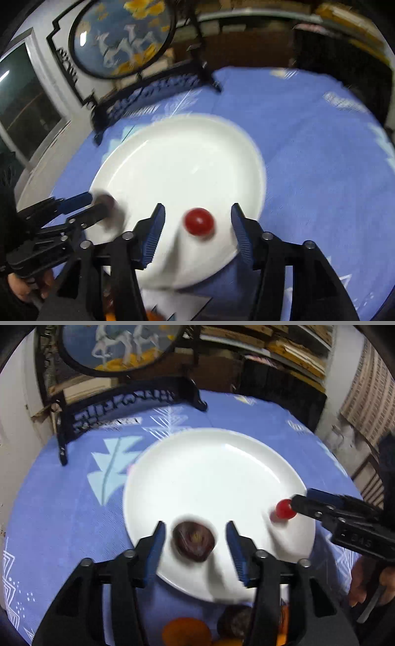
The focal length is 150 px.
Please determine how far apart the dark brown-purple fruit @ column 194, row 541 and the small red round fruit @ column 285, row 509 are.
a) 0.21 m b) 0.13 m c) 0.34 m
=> b) 0.13 m
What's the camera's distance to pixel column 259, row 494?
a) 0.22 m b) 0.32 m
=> a) 0.22 m
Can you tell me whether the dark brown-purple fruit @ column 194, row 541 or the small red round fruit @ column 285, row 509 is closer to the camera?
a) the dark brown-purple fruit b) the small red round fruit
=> a) the dark brown-purple fruit
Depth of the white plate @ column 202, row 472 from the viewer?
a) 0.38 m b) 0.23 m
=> b) 0.23 m
